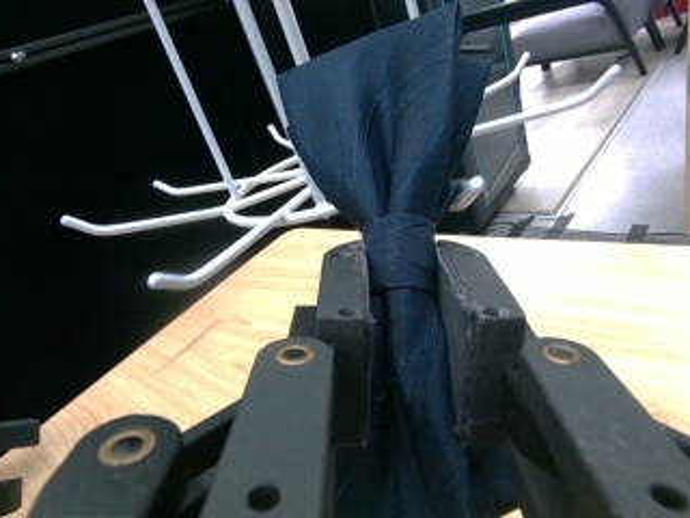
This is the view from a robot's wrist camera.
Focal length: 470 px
* **depth order the spot at pixel (50, 344) vs the spot at pixel (559, 143) - farther:** spot at pixel (559, 143)
* **distant one of the spot at pixel (451, 156), the spot at pixel (518, 257):** spot at pixel (518, 257)
* **which farther the spot at pixel (270, 270) vs the spot at pixel (154, 134):** spot at pixel (154, 134)
